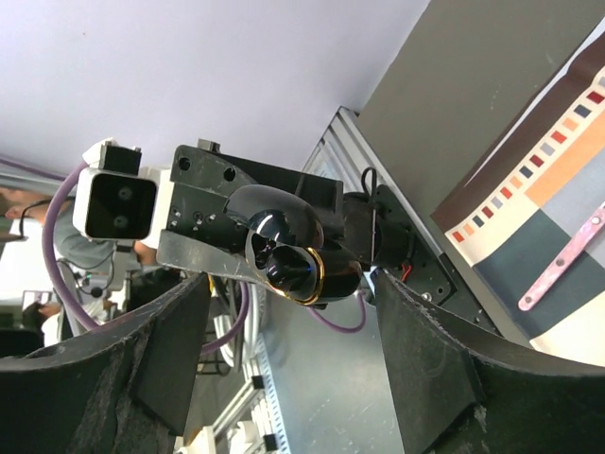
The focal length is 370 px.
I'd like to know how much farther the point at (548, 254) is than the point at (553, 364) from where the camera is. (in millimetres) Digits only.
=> 286
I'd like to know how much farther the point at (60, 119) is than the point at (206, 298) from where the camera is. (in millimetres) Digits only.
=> 428
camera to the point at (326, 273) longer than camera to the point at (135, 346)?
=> Yes.
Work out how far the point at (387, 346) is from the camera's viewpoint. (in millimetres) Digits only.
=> 126
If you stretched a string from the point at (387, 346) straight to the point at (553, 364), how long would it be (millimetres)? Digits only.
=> 67
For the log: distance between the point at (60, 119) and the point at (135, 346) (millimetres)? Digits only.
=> 625
